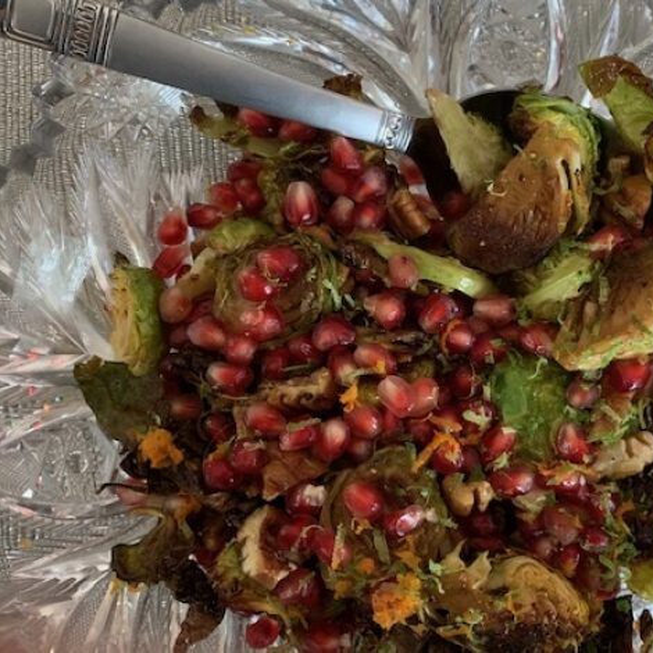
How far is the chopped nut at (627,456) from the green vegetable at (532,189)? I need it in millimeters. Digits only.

70

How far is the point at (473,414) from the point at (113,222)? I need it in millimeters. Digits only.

121

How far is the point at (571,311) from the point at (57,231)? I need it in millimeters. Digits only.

144

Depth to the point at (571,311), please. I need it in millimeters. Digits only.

381

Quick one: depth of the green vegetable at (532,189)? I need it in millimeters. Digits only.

375

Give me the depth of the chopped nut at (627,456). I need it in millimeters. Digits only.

377

